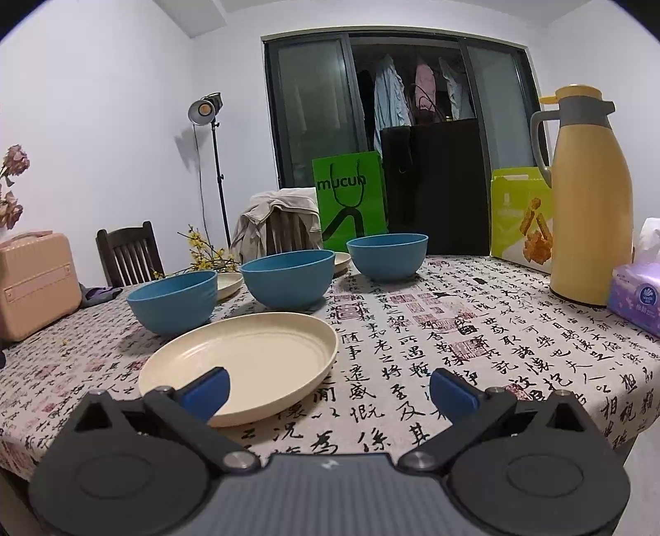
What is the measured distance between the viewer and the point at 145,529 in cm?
3.1

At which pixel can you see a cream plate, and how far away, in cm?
(243,358), 32.2 cm

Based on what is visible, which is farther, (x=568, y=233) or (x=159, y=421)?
(x=568, y=233)

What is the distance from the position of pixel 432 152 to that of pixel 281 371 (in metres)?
0.624

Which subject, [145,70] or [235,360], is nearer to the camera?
[235,360]

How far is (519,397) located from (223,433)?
23.1 centimetres

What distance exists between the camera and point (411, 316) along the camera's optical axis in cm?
38.2

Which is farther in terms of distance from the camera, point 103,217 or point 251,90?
point 251,90

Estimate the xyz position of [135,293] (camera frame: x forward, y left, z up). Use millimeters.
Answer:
(421, 314, 6)

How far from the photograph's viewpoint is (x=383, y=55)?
229.1 cm

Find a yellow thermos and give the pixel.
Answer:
(589,198)

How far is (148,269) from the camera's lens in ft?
4.349

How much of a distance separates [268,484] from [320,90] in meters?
2.579

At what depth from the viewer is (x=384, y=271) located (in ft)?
1.695

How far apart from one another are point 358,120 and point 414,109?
0.914 meters

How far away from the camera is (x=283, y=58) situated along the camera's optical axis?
1896 mm

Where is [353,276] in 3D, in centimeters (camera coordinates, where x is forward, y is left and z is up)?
(61.1, -4.4, 4.1)

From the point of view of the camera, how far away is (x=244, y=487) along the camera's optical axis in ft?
0.153

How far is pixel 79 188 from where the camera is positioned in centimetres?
84.8

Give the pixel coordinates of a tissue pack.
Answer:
[637, 297]
